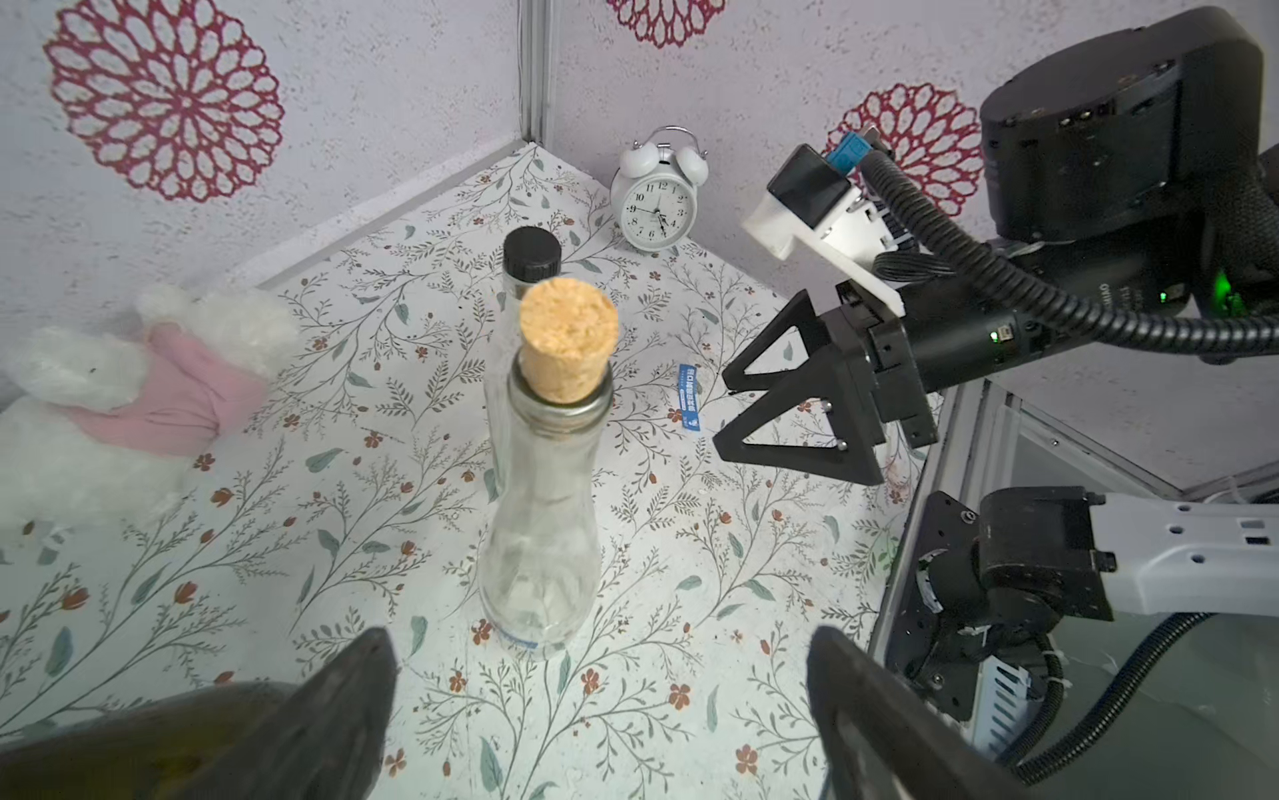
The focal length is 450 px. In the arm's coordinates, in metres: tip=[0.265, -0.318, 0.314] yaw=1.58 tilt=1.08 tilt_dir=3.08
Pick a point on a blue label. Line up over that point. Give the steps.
Blue label: pixel (686, 387)
Spot straight below the gripper: (556, 701)
Gap right in the image ≈ 0.131 m
Gap up in the image ≈ 0.285 m
Image right, in the arm's axes = (cos(yaw), sin(yaw)) = (cos(1.58), sin(1.58)) = (-0.009, 1.000)
Image up, in the arm's axes = (-sin(yaw), cos(yaw)) = (-1.000, -0.009)
Move = gap right × image right + gap up × image up = 0.131 × (-0.009, 1.000) + 0.285 × (-1.000, -0.009) = (-0.286, 0.128) m
New position = tip + move = (0.265, -0.318) + (-0.286, 0.128) = (-0.021, -0.190) m
Length of the move = √((-0.286)² + 0.128²) = 0.313 m
Lined up already (within 0.02 m)? 0.313 ≥ 0.02, so no
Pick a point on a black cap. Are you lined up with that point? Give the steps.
Black cap: pixel (530, 248)
Spot straight below the gripper: (556, 701)
Gap right in the image ≈ -0.032 m
Gap up in the image ≈ 0.168 m
Image right, in the arm's axes = (cos(yaw), sin(yaw)) = (cos(1.58), sin(1.58)) = (-0.009, 1.000)
Image up, in the arm's axes = (-sin(yaw), cos(yaw)) = (-1.000, -0.009)
Move = gap right × image right + gap up × image up = -0.032 × (-0.009, 1.000) + 0.168 × (-1.000, -0.009) = (-0.168, -0.034) m
New position = tip + move = (0.265, -0.318) + (-0.168, -0.034) = (0.097, -0.352) m
Length of the move = √((-0.168)² + (-0.034)²) = 0.171 m
Lined up (within 0.02 m)? 0.171 ≥ 0.02, so no
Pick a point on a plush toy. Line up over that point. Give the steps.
Plush toy: pixel (108, 429)
Spot straight below the gripper: (556, 701)
Gap right in the image ≈ -0.315 m
Gap up in the image ≈ 0.142 m
Image right, in the arm's axes = (cos(yaw), sin(yaw)) = (cos(1.58), sin(1.58)) = (-0.009, 1.000)
Image up, in the arm's axes = (-sin(yaw), cos(yaw)) = (-1.000, -0.009)
Move = gap right × image right + gap up × image up = -0.315 × (-0.009, 1.000) + 0.142 × (-1.000, -0.009) = (-0.139, -0.316) m
New position = tip + move = (0.265, -0.318) + (-0.139, -0.316) = (0.126, -0.634) m
Length of the move = √((-0.139)² + (-0.316)²) = 0.345 m
Lined up already (within 0.02 m)? 0.345 ≥ 0.02, so no
